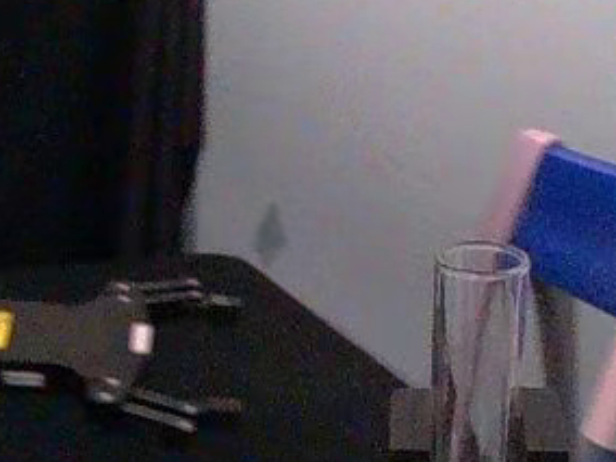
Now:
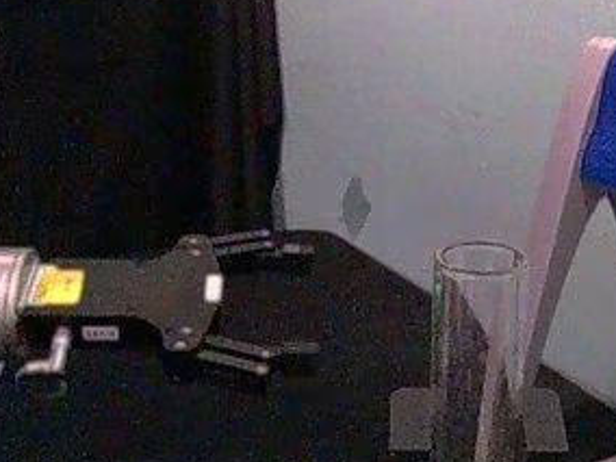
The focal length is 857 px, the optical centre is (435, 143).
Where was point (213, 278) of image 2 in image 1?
[141, 328]
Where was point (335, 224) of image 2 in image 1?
[248, 252]
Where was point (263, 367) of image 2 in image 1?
[189, 423]
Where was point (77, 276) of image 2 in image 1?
[3, 319]
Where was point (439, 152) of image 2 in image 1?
[361, 199]
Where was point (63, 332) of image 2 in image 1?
out of view
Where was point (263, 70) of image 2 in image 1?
[188, 92]
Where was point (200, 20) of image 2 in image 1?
[128, 36]
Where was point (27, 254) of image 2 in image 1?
out of view
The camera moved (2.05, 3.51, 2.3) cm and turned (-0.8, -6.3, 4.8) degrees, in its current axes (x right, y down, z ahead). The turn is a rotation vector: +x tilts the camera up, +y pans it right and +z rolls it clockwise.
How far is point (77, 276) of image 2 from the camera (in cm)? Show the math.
Same point in image 1: (3, 319)
Lens distortion: small
Without the rotation = (3, 319) rotated by (0.8, 6.3, -4.8) degrees = (131, 329)
Disparity in x = 131 - 77 = 54 px
Pixels from centre = 131 - 435 = -304 px
Depth = (focal length * move right - pixels from centre * move ahead) / disparity = (857 * 2.05 - (-304) * 2.3) / 54 = (1756.85 - (-699.2)) / 54 = 2456.05 / 54 = 45.5 cm
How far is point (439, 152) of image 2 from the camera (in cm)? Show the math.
Same point in image 1: (361, 199)
Lens distortion: small
Without the rotation = (361, 199) rotated by (0.8, 6.3, -4.8) degrees = (460, 189)
Disparity in y = 189 - 152 = 37 px
Pixels from centre = 189 - 143 = 46 px
Depth = (focal length * move down - pixels from centre * move ahead) / disparity = (857 * 3.51 - 46 * 2.3) / 37 = (3008.07 - 105.8) / 37 = 2902.27 / 37 = 78.4 cm
